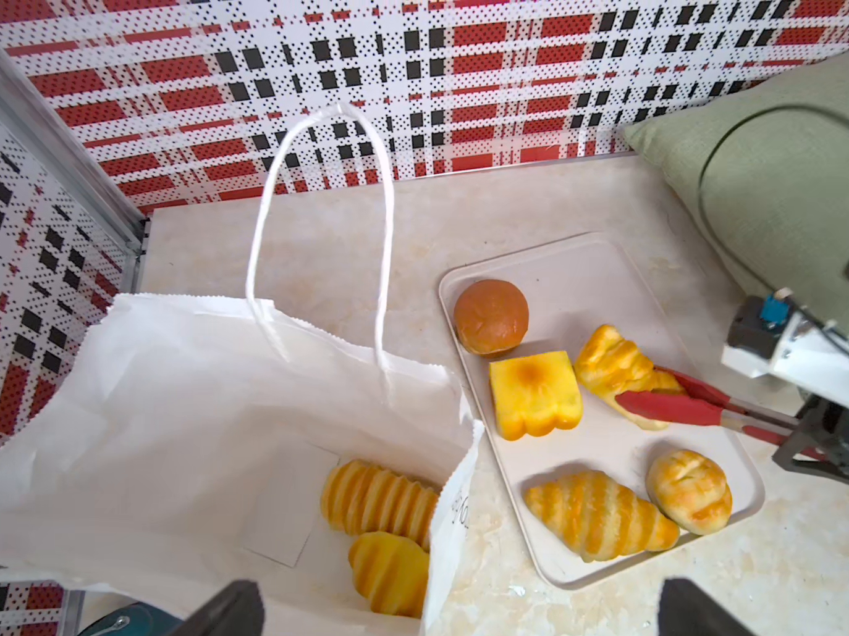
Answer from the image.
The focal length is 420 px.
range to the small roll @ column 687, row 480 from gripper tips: 15 inches
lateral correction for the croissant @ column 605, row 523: Right
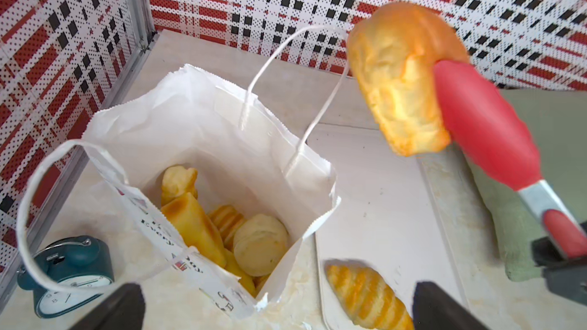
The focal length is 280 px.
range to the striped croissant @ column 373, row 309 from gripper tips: 16 inches
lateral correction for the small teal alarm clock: Left
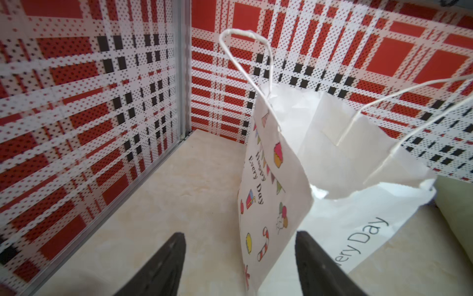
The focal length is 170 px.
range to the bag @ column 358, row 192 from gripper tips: 3 inches
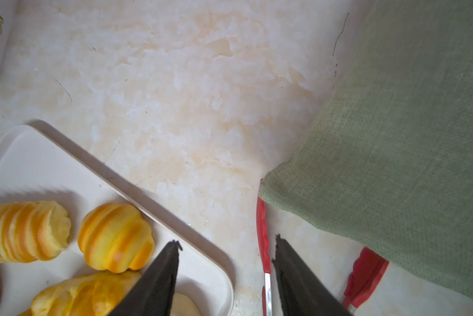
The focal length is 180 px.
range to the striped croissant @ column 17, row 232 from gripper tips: 10 inches
